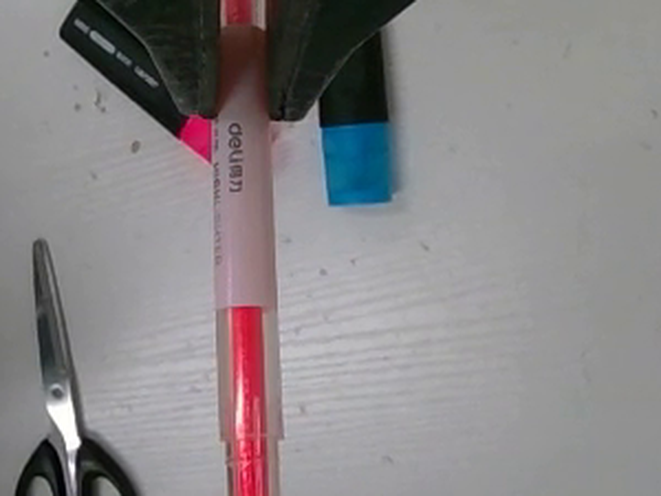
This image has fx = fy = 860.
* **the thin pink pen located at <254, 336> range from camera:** 135 millimeters
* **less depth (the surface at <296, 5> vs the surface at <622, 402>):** The surface at <296, 5>
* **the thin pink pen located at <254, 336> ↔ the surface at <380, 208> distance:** 228 millimeters
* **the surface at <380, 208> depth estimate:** 359 millimeters
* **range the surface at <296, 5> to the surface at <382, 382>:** 292 millimeters
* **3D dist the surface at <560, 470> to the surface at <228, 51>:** 278 millimeters
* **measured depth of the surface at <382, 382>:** 372 millimeters
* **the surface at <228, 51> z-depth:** 139 millimeters
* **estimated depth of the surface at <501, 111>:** 345 millimeters
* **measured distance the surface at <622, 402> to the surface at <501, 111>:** 122 millimeters
